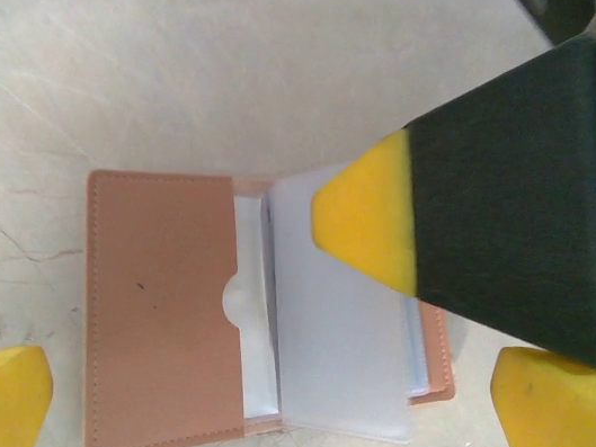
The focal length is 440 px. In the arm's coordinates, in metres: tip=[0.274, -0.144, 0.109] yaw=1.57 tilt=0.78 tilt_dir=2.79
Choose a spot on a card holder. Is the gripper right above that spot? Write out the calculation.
Card holder: at (166, 370)
Where the gripper would land: (199, 349)
Gap right in the picture: about -0.012 m
Gap up in the picture: about -0.007 m
Picture right, in the arm's axes = (cos(yaw), sin(yaw)) = (cos(1.57), sin(1.57)) = (0.001, 1.000)
Picture up, in the arm's axes = (-sin(yaw), cos(yaw)) = (-1.000, 0.001)
Move = gap right * picture right + gap up * picture up = -0.012 * (0.001, 1.000) + (-0.007) * (-1.000, 0.001) = (0.007, -0.012) m
New position = tip + move = (0.274, -0.144) + (0.007, -0.012) = (0.281, -0.156) m
Length of the move = sqrt(0.007^2 + (-0.012)^2) = 0.014 m
Lined up (within 0.02 m)? 0.014 < 0.02, so yes
